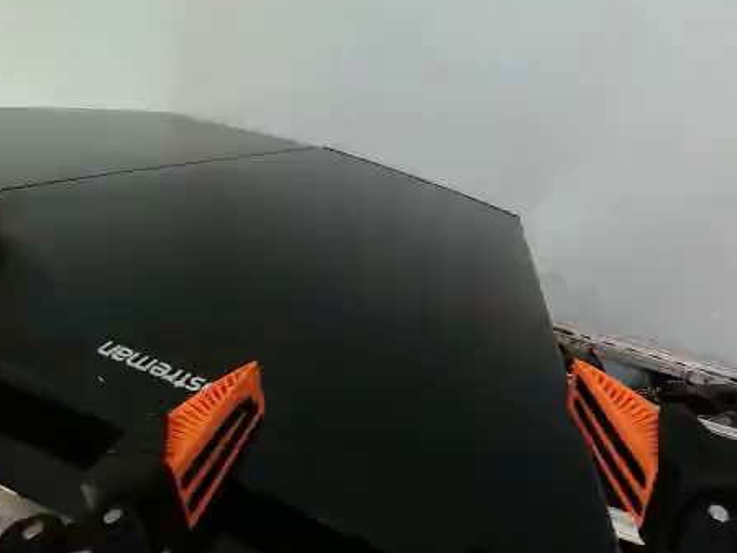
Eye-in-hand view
The spot at 590,123 has a depth from the camera of 28.7 inches.
When the spot at 384,486 and the spot at 402,74 are compared by distance to the camera, the closer is the spot at 384,486.
The camera's distance to the spot at 299,292 comes out to 11.7 inches.
Along the camera's viewing axis, the spot at 235,310 is 10.1 inches out.
Along the camera's viewing axis, the spot at 265,7 is 33.0 inches out.
Relative to the camera, the spot at 685,486 sits at a depth of 3.9 inches.
Going straight from the spot at 685,486 to the spot at 402,74 covers 33.3 inches.
